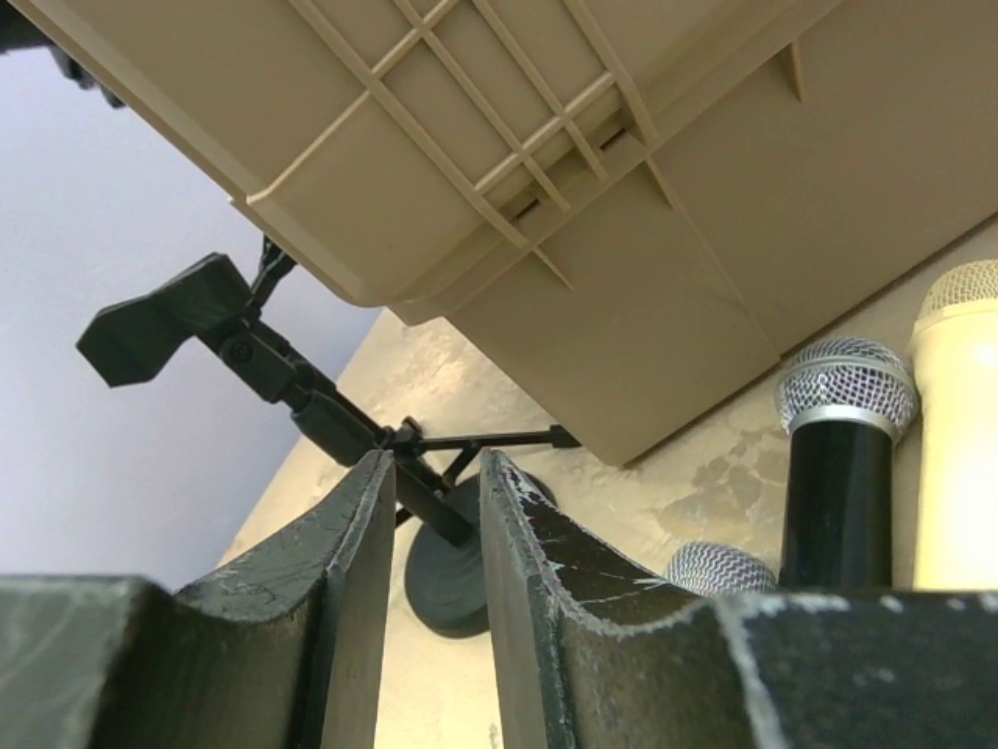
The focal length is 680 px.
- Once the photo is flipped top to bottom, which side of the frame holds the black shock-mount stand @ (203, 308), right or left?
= left
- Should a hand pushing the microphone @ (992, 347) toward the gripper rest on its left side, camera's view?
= no
